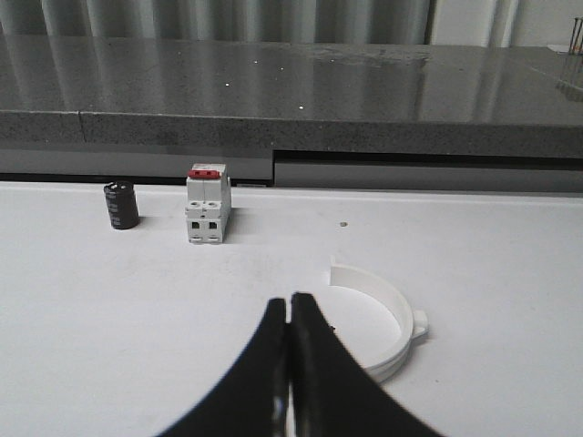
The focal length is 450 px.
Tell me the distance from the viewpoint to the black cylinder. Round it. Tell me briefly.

About 19 inches from the camera.

